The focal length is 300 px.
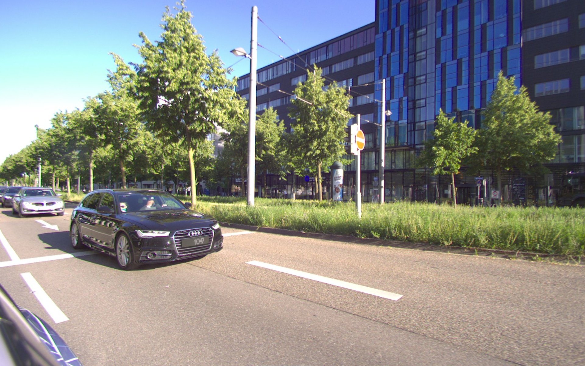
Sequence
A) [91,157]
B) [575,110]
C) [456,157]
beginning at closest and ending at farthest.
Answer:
[456,157]
[91,157]
[575,110]

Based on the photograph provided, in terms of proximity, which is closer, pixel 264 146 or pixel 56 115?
pixel 264 146

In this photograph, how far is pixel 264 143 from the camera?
29.9 metres

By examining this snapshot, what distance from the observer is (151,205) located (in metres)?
7.44

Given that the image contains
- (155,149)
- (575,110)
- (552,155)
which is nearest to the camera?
(552,155)

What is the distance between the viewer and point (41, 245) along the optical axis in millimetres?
7779

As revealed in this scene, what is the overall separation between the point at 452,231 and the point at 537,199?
119 feet

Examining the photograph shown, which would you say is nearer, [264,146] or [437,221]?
[437,221]

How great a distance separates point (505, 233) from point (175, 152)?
45.4 meters

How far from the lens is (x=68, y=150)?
101ft

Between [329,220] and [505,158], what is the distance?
84.0ft

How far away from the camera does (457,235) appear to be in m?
7.05

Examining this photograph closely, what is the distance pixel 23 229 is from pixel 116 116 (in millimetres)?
12262

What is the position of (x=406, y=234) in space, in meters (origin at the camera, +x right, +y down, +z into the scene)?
(2.94, 1.27, 7.55)

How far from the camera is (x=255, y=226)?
10538 millimetres

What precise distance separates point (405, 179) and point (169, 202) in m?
42.8

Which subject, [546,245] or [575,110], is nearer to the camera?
[546,245]

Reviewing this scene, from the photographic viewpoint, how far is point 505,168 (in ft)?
88.9

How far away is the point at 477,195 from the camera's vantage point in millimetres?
38289

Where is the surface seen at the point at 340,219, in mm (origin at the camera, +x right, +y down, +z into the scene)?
(1621, 1115, 9391)

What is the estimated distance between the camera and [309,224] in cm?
958

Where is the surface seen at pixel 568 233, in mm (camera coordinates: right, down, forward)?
(5704, 1024, 6180)

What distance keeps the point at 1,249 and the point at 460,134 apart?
1927cm
